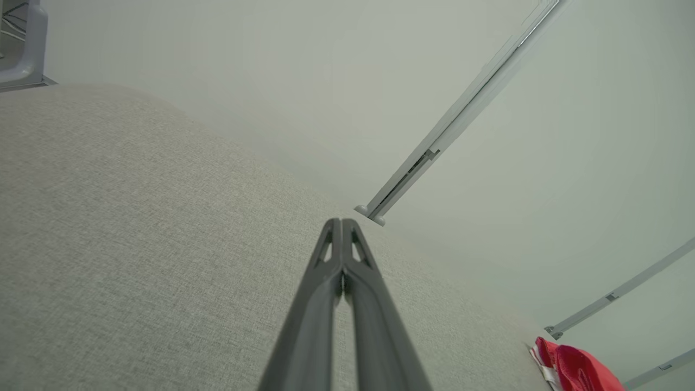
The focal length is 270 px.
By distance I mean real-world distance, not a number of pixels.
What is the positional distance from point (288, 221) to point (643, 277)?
4.631 feet

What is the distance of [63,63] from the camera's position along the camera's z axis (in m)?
0.638

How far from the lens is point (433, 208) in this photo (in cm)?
83.5

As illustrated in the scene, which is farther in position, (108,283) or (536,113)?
(536,113)

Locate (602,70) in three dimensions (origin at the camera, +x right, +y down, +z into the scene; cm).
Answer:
(63.5, -33.9, 63.7)

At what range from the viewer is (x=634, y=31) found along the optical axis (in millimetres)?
593

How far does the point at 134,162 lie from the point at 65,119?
82 millimetres

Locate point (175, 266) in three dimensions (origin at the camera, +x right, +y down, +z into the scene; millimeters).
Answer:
(-128, 45, 192)

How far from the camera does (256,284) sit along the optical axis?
0.719 feet

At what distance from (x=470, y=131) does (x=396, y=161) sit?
211 millimetres

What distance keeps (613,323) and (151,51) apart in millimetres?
1932

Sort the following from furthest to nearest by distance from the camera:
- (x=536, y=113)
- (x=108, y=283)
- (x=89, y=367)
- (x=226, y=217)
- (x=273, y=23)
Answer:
(x=536, y=113) > (x=273, y=23) > (x=226, y=217) > (x=108, y=283) > (x=89, y=367)

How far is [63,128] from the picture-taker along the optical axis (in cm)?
23.1

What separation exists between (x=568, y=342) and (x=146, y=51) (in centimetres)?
186.8

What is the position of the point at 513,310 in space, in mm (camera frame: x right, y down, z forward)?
(371, 238, 590)

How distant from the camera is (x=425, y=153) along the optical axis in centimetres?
75.8

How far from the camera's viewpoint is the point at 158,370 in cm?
14.4

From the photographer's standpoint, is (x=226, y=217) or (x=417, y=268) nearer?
(x=226, y=217)

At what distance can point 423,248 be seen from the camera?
920 millimetres

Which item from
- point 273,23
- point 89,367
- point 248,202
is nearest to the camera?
point 89,367

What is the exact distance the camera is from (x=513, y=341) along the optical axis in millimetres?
441

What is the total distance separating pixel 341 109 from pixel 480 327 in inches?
22.44

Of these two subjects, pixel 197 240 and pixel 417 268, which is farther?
pixel 417 268
